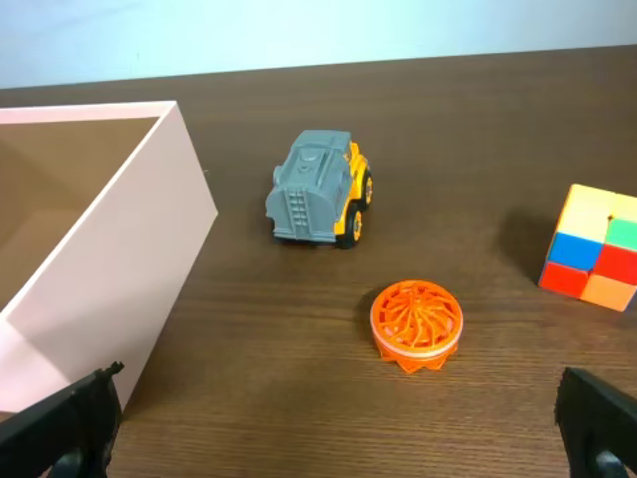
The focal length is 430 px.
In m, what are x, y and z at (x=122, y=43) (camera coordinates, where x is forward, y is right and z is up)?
(0.588, -0.267, 0.267)

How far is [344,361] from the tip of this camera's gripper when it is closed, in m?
0.165

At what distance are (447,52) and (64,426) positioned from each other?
602 mm

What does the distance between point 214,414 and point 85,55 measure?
574 mm

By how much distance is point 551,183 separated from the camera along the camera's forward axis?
1.135 ft

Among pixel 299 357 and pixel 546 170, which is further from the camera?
pixel 546 170

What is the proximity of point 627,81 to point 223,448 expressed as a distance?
0.527 m

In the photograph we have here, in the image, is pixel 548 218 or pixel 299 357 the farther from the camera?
pixel 548 218

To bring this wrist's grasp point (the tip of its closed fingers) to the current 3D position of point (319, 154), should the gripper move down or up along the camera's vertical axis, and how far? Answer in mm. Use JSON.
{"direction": "up", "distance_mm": 91}

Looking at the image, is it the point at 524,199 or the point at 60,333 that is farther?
the point at 524,199

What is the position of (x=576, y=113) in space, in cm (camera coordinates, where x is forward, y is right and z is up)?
(41.8, 25.6, 12.4)

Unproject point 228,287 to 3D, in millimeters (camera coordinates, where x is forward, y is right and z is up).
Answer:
(308, -64, -35)

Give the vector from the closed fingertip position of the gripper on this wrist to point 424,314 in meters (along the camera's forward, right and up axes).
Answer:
(0.147, 0.058, -0.008)

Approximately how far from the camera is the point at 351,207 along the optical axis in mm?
303

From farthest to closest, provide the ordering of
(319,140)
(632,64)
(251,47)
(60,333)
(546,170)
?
(251,47), (632,64), (546,170), (319,140), (60,333)

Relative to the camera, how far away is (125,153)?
0.339 m

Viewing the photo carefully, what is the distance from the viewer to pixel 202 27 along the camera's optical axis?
0.565 metres

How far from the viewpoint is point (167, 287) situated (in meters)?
0.293

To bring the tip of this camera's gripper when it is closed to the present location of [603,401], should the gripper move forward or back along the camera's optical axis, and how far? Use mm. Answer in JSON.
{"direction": "back", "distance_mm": 17}

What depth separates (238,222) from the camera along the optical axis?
14.13 inches

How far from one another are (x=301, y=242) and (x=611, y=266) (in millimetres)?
201

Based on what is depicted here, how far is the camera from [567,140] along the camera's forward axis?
1.273 ft

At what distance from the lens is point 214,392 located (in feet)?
0.822

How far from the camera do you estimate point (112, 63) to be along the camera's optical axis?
60.9 cm

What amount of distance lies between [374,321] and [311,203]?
8.4 centimetres

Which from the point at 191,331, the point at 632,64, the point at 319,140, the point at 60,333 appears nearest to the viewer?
the point at 60,333

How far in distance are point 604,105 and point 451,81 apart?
0.160 m
